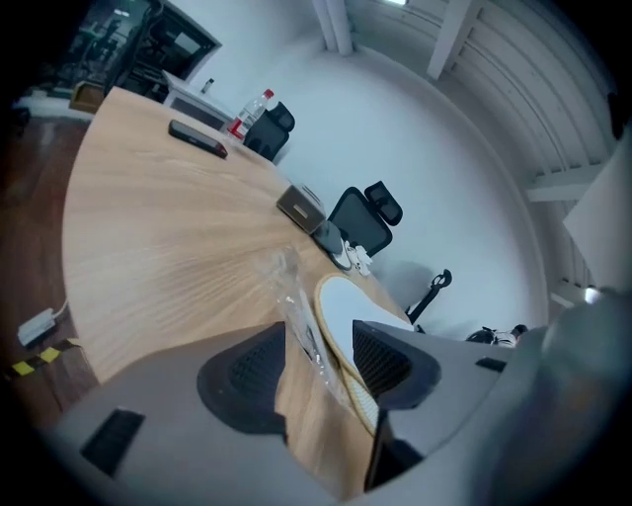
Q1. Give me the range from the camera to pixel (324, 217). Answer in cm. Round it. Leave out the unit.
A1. 37

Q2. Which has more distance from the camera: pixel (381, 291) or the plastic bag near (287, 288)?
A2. pixel (381, 291)

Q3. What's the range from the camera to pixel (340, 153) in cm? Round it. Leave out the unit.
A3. 140

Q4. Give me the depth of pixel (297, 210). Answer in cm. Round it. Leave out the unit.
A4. 36

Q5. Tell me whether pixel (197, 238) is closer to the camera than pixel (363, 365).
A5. No.

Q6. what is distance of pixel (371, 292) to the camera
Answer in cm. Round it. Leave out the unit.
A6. 51

